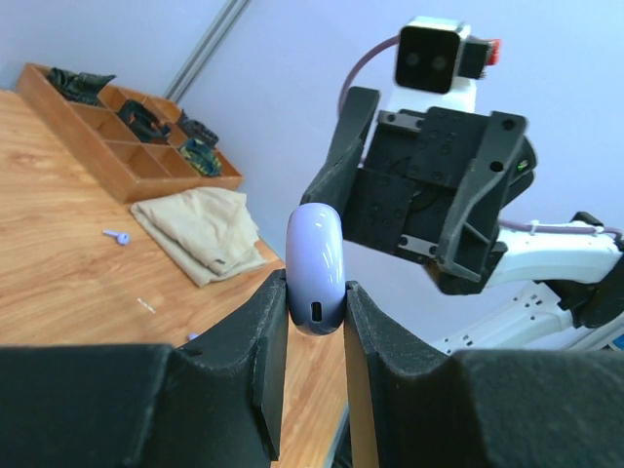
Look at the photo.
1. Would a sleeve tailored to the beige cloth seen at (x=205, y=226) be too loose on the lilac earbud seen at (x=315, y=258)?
yes
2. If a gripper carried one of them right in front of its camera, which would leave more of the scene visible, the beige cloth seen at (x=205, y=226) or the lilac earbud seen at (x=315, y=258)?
the lilac earbud
